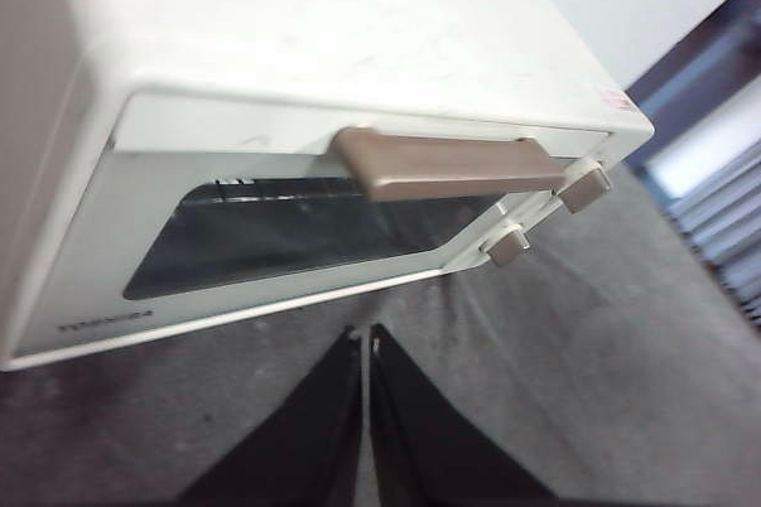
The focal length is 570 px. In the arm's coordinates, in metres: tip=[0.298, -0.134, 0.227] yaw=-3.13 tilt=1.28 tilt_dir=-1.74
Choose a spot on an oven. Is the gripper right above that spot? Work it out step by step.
Oven: pixel (332, 90)
Where the gripper would land: below the picture
Error right in the picture ≈ -0.017 m
Error up in the picture ≈ 0.079 m
Picture right, in the arm's axes = (cos(yaw), sin(yaw)) = (cos(-3.13), sin(-3.13)) = (-1.000, -0.012)
Picture up, in the arm's axes = (-sin(yaw), cos(yaw)) = (0.012, -1.000)
Move = error right × picture right + error up × picture up = -0.017 × (-1.000, -0.012) + 0.079 × (0.012, -1.000) = (0.018, -0.079) m
Goal = tip + move = (0.298, -0.134) + (0.018, -0.079) = (0.316, -0.213) m
Length of the move = √(0.018² + (-0.079)²) = 0.081 m
Lined up (within 0.02 m)? 0.081 ≥ 0.02, so no
